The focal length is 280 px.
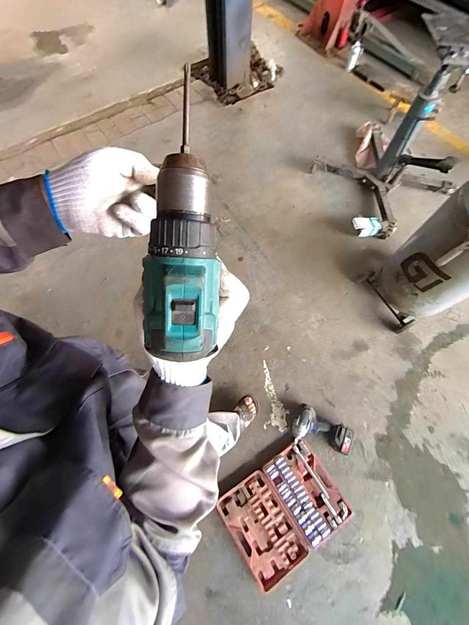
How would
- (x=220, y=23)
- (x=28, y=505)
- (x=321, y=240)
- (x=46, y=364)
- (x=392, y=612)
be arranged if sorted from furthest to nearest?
1. (x=220, y=23)
2. (x=321, y=240)
3. (x=392, y=612)
4. (x=46, y=364)
5. (x=28, y=505)

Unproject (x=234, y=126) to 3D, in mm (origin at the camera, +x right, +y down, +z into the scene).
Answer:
(2, -1414, 2154)

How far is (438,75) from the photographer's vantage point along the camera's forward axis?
1.389m

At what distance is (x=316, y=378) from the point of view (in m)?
1.482

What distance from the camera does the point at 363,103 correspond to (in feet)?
7.405

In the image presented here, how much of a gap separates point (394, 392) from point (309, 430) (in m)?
0.510

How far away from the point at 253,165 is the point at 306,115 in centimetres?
68.7

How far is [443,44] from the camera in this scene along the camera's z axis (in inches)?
47.93

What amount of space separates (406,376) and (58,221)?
5.541 feet

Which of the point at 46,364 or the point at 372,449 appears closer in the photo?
the point at 46,364

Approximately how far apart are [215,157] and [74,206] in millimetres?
1983

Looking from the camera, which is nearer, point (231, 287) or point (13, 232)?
point (231, 287)

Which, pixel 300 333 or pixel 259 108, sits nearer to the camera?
pixel 300 333

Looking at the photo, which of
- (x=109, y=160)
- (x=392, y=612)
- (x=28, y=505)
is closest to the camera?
(x=28, y=505)

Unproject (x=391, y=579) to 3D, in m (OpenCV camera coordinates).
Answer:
(0.686, 1.171, 1.239)

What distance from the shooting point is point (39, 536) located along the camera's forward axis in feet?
0.605

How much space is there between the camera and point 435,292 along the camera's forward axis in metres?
1.271

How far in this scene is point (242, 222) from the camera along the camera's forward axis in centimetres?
182.4

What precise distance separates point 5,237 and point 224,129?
226.5cm

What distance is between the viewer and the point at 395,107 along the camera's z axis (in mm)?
2122

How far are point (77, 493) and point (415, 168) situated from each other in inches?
93.14

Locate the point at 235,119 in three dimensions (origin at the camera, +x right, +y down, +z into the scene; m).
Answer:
(0.008, -1.490, 2.179)

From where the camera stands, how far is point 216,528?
4.245ft
